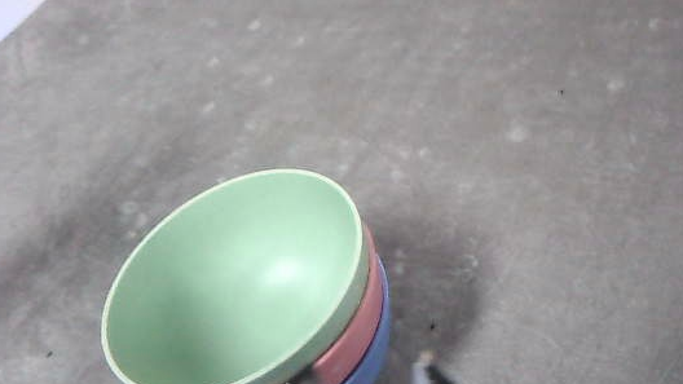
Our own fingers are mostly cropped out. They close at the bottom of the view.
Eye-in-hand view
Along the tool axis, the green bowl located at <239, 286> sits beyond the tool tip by 9.3 in.
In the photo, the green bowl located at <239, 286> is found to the left of the gripper.
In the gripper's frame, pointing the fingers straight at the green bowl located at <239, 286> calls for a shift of 3.3 in to the left and 3.1 in down.
